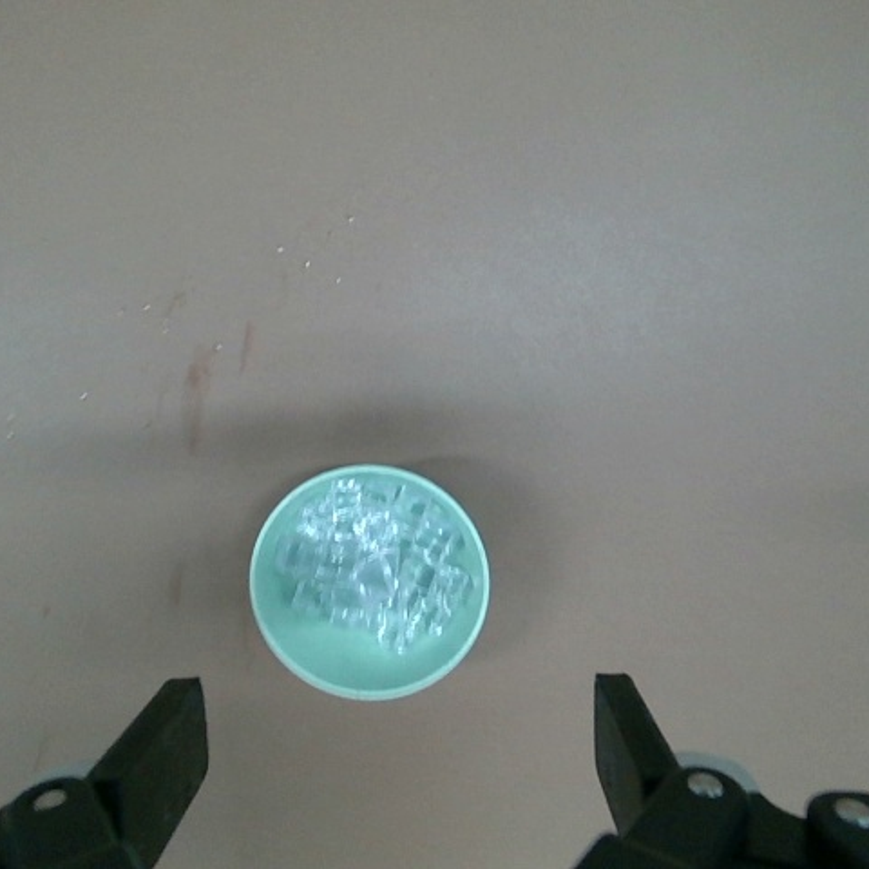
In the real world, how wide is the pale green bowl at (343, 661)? ~13.5 centimetres.
